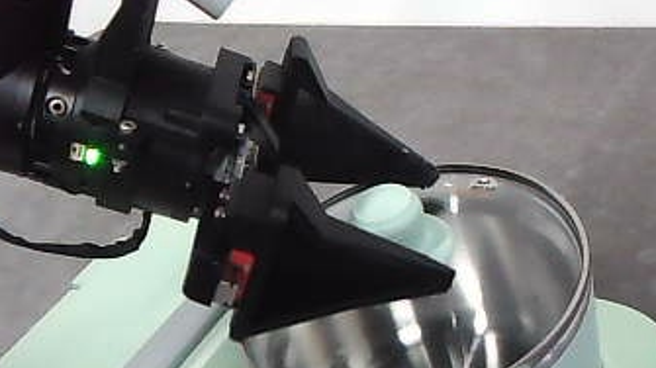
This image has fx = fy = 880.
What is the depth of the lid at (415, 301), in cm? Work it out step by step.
Real size ≈ 15.2 cm
Opposite edges: (249, 357), (586, 245)
Apparent size = sqrt((586 - 249)^2 + (357 - 245)^2) = 355 px
Depth = focal length * real size / apparent size = 880 * 15.2 / 355 = 37.7 cm
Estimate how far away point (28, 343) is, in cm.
50.9
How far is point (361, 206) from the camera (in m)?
0.364
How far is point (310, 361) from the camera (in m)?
0.412
